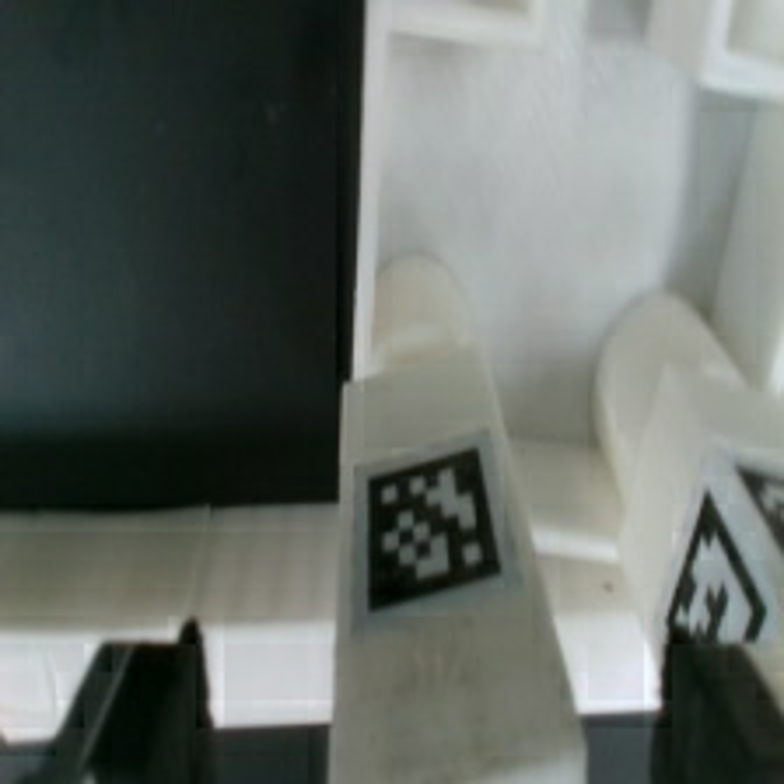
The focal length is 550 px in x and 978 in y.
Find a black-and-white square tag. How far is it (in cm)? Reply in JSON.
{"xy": [435, 523], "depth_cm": 9.1}
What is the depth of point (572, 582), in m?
0.147
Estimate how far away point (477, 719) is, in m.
0.070
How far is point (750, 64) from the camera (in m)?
0.112
